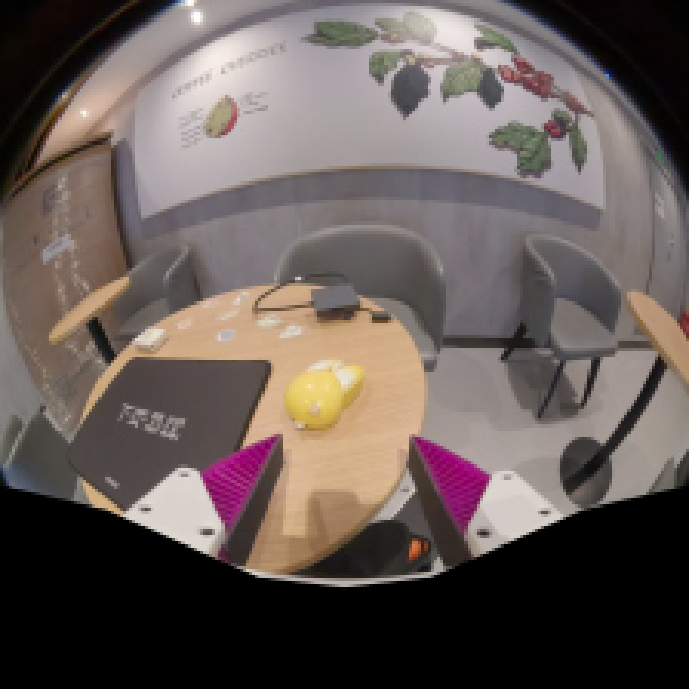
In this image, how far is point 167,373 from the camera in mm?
348

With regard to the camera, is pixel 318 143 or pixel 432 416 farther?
pixel 432 416

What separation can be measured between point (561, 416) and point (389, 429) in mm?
1486

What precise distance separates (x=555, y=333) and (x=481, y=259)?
1.924ft

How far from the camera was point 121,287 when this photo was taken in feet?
2.626

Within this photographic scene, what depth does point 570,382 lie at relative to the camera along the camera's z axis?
126.6 cm

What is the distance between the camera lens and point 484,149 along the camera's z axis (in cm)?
88.4

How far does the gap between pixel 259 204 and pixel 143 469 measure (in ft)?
4.575

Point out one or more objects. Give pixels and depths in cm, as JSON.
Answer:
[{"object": "yellow mouse", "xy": [324, 392], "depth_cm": 27.4}, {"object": "tabletop", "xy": [309, 462], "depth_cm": 24.2}]

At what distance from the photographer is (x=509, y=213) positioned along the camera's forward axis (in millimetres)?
1093

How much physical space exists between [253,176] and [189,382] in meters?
1.254

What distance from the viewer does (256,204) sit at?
4.141 ft

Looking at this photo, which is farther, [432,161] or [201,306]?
[432,161]

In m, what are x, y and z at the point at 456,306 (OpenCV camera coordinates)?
(0.665, -0.224, 1.499)

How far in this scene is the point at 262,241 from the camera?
4.590ft

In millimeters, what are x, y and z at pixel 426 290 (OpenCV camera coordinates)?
(318, -208, 1011)

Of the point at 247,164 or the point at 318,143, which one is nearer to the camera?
the point at 318,143

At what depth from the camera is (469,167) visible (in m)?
0.974
